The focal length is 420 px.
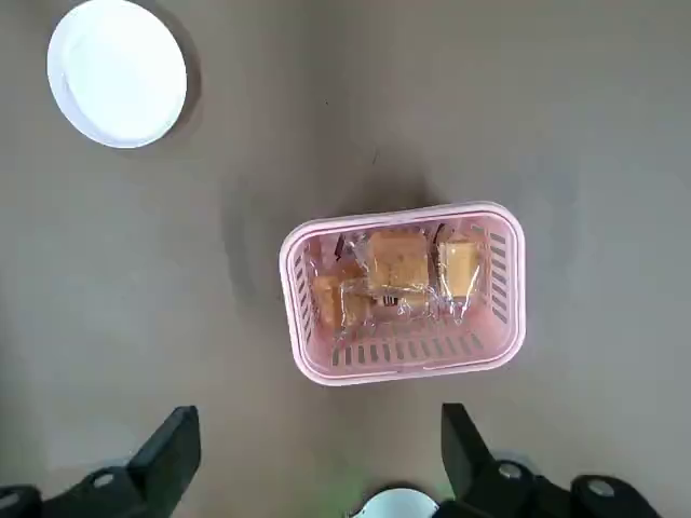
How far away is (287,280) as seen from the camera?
1.554ft

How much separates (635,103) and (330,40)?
1.376 ft

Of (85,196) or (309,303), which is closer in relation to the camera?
(309,303)

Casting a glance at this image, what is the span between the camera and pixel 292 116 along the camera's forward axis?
57.5 centimetres

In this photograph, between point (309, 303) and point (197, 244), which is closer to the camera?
point (309, 303)

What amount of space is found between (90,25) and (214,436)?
63.2cm

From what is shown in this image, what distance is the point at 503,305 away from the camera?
0.520 meters

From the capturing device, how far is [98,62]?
559mm

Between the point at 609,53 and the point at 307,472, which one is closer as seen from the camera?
the point at 609,53

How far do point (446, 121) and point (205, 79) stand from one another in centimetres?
33.4

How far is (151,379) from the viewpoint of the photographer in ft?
2.199

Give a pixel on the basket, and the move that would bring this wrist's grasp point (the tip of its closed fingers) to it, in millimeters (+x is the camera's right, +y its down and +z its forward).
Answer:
(323, 355), offset (-22, 67, 383)

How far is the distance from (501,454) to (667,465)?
27.5cm

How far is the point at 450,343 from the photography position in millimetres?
542

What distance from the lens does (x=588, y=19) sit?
0.539m

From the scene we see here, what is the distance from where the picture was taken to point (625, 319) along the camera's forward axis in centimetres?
63.3

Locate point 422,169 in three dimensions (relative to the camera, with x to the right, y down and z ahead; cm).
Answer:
(10.7, -12.8, 58.9)

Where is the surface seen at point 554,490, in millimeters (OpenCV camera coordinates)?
(49, 54, 97)
